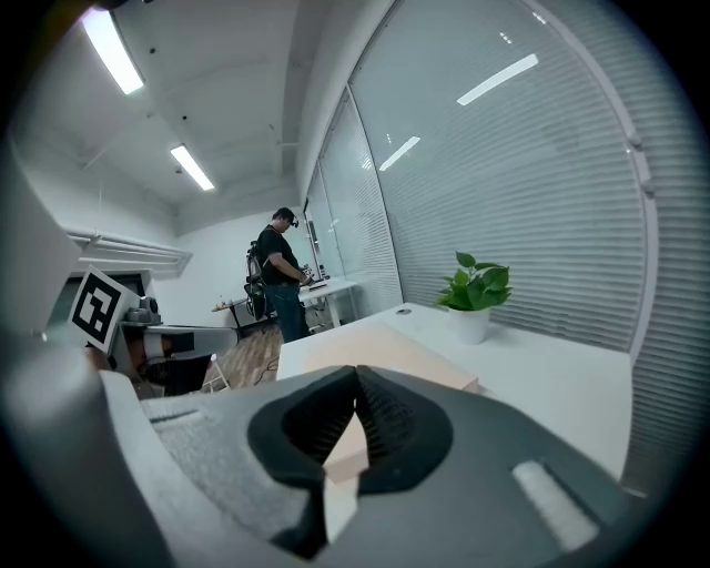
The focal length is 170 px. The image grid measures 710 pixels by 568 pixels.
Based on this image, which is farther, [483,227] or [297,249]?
[297,249]

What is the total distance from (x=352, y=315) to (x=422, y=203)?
1.792 m

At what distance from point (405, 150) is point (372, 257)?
784mm

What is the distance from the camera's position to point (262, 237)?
1.491 m

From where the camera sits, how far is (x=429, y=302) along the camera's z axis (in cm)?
85.2

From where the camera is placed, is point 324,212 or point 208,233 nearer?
point 324,212

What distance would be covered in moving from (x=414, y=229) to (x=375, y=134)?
2.163ft

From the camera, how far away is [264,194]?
136.64 inches

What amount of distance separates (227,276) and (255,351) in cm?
200.0

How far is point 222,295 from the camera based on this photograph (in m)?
3.212

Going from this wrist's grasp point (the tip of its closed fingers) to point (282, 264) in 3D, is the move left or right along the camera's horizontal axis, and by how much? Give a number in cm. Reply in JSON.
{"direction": "left", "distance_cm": 68.2}

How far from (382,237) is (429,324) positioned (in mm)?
738

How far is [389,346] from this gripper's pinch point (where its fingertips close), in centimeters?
32.5

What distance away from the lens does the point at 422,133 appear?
568 millimetres

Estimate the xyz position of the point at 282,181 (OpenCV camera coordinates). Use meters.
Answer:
(-1.852, -2.543, 3.597)

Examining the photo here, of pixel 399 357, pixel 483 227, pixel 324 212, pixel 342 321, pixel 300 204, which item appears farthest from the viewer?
pixel 300 204

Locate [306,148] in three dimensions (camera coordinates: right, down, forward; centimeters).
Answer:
(-78.3, -212.5, 215.0)

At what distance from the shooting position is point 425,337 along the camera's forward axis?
453mm

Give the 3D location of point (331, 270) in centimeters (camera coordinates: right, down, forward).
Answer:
(-41.1, -21.0, 267.4)

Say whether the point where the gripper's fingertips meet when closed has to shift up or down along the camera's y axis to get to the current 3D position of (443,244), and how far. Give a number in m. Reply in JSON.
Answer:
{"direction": "up", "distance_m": 0.224}

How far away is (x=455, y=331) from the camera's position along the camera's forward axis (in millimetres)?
386

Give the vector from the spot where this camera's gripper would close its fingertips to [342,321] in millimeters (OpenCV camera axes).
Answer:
(-242, 609, 2747)

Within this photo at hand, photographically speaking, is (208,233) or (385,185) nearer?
(385,185)

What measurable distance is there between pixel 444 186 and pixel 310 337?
82.4cm

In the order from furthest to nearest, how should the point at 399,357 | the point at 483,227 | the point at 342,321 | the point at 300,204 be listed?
the point at 300,204 → the point at 342,321 → the point at 483,227 → the point at 399,357

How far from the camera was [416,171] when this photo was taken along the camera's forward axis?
26.86 inches

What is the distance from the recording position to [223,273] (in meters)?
3.209
